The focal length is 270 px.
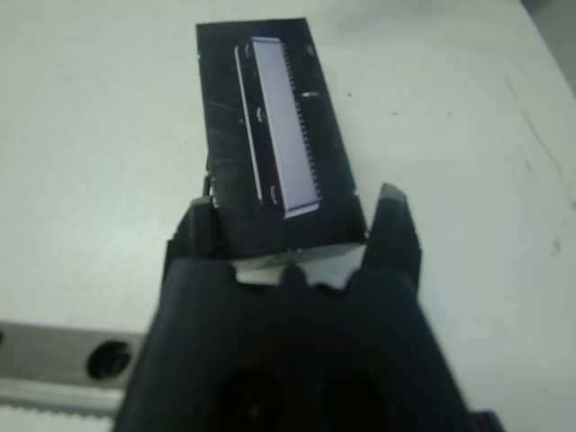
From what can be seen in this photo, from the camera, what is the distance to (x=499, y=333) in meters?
0.120

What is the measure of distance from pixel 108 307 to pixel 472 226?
7.23 inches

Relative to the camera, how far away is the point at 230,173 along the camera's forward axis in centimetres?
9.6

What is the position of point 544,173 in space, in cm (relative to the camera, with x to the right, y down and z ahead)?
(16.3, -2.6, 15.5)

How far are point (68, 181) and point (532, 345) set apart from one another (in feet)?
0.793

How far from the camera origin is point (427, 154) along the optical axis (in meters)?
0.156

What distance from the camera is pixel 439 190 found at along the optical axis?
0.483 ft

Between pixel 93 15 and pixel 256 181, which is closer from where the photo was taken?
pixel 256 181

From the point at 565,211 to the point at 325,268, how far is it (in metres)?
0.147

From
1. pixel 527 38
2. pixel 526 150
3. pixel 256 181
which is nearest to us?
pixel 256 181

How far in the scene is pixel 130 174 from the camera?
0.143 meters

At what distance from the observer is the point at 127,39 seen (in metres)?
0.182

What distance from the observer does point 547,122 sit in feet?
0.559

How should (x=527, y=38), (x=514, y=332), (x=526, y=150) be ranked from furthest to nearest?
(x=527, y=38), (x=526, y=150), (x=514, y=332)

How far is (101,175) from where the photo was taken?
0.142 meters

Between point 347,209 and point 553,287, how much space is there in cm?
12.6

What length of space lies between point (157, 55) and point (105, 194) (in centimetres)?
10.5

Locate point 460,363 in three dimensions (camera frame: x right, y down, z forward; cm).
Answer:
(8.2, 6.4, 11.5)

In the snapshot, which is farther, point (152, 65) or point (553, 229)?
point (152, 65)

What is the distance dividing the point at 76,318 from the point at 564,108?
0.321 metres

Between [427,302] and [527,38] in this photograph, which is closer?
[427,302]

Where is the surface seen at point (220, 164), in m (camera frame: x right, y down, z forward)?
(-0.019, -0.019, 0.097)

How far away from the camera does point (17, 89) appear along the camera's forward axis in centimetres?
16.2
